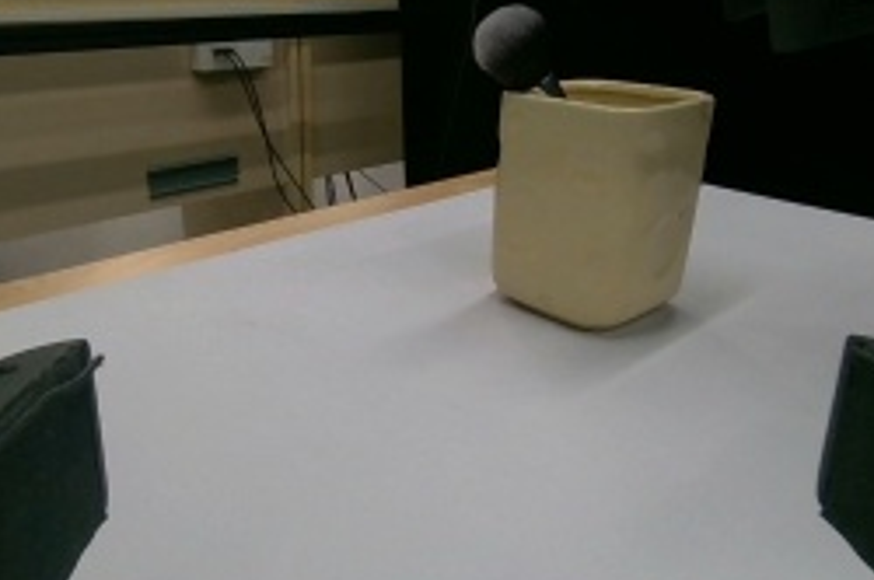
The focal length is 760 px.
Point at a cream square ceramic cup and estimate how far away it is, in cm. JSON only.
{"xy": [603, 162], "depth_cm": 32.9}
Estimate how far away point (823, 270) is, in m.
0.451
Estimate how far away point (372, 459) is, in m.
0.270
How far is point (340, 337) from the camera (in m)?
0.361
